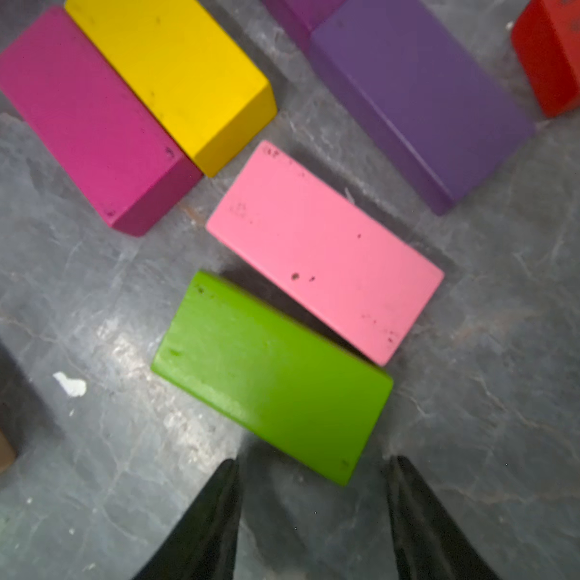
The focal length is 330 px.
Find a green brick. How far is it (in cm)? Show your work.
Pixel: (264, 369)
Edges: (173, 320), (370, 433)
Apparent span = sqrt((370 - 173)^2 + (433 - 320)^2) = 227 px
Real span: about 6.0 cm
Distance from the camera = focal length * real span / apparent span = 330 * 6.0 / 227 = 8.7 cm
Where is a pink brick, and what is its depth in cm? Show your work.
Pixel: (96, 127)
Edges: (54, 156), (131, 91)
Apparent span = sqrt((131 - 54)^2 + (156 - 91)^2) = 101 px
Real span: about 2.8 cm
Distance from the camera = focal length * real span / apparent span = 330 * 2.8 / 101 = 9.1 cm
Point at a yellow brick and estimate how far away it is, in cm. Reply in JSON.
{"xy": [183, 65], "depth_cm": 9.2}
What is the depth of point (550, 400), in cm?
9.6
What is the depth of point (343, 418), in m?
0.086
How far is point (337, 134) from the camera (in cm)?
10.3
